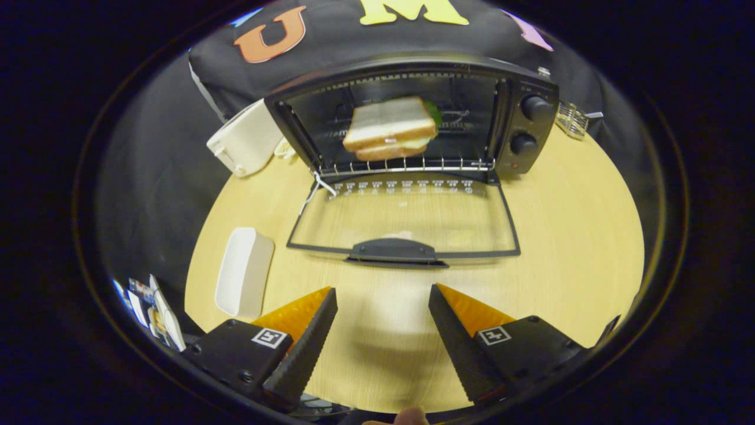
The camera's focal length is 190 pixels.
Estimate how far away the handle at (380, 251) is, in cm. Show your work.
Real size ≈ 8.3 cm
Edge pixels: (351, 250), (434, 254)
Size in the image = √((434 - 351)² + (254 - 250)²) = 83 px
Distance from the camera = focal length · real size / size in the image = 190 · 8.3 / 83 = 19.0 cm
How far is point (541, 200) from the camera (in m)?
0.217
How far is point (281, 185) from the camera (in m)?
0.353
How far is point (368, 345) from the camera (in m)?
0.160
